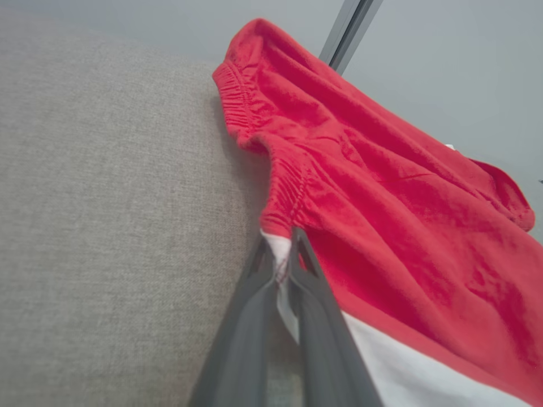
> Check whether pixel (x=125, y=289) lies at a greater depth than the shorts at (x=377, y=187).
nope
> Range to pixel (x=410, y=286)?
120 millimeters
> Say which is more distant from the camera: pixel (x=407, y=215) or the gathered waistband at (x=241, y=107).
the gathered waistband at (x=241, y=107)
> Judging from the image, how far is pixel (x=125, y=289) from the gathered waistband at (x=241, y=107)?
132 millimeters
